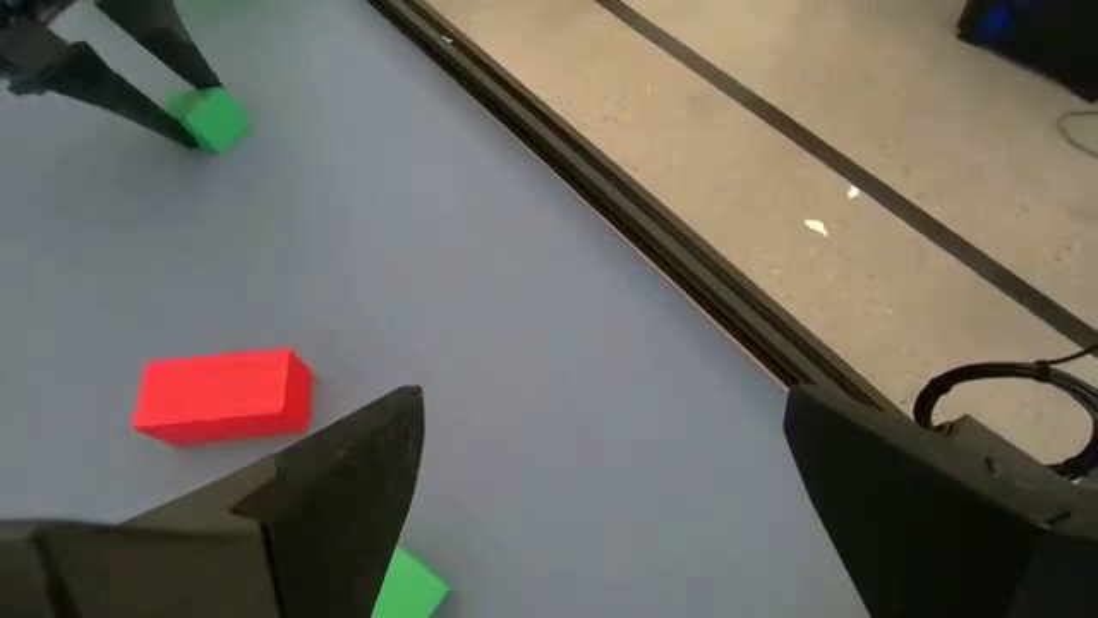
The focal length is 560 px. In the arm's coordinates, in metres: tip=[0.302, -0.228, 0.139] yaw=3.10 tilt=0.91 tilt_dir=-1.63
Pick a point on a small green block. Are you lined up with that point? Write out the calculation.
Small green block: at (208, 110)
Where the gripper would land if it went straight down: (569, 534)
Gap right in the image ≈ -0.209 m
Gap up in the image ≈ 0.228 m
Image right, in the arm's axes = (cos(yaw), sin(yaw)) = (cos(3.10), sin(3.10)) = (-0.999, 0.042)
Image up, in the arm's axes = (-sin(yaw), cos(yaw)) = (-0.042, -0.999)
Move = gap right × image right + gap up × image up = -0.209 × (-0.999, 0.042) + 0.228 × (-0.042, -0.999) = (0.199, -0.237) m
Target = tip + move = (0.302, -0.228) + (0.199, -0.237) = (0.501, -0.465) m
Length of the move = √(0.199² + (-0.237)²) = 0.309 m
Lined up (within 0.02 m)? 0.309 ≥ 0.02, so no
